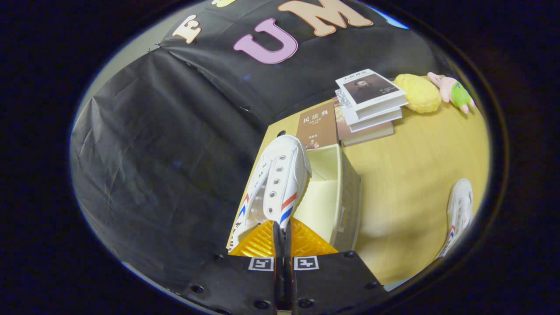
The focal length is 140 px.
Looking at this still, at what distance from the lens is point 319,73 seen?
0.591 m

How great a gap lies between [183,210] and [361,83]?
102.0cm

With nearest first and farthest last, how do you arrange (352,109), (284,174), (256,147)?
(284,174) < (352,109) < (256,147)

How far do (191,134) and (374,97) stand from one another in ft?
2.832

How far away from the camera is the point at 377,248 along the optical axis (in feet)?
0.663

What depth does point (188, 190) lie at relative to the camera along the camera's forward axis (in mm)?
641

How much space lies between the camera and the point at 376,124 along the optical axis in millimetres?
323

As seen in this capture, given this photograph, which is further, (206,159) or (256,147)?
(256,147)

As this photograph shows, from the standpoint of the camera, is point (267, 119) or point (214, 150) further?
point (267, 119)

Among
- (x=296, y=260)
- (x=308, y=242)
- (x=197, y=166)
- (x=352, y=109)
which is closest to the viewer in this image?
(x=296, y=260)

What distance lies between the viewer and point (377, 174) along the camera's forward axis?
30.1 cm

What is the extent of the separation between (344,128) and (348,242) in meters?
0.353

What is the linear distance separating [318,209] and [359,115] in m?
0.299

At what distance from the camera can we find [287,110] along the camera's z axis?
33.56 inches

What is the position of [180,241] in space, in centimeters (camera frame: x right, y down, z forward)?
(-57.0, 50.1, 52.5)

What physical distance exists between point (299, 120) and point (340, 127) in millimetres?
234

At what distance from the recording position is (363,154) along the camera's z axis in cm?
35.6

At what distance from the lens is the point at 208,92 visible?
0.715m

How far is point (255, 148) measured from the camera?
921mm

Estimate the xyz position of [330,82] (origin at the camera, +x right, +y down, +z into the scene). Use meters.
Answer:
(0.251, -0.489, 0.617)

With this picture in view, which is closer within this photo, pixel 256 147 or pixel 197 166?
pixel 197 166

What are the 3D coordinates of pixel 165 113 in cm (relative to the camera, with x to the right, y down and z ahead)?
(-67.5, -32.7, 56.7)

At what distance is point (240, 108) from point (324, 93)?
545 millimetres
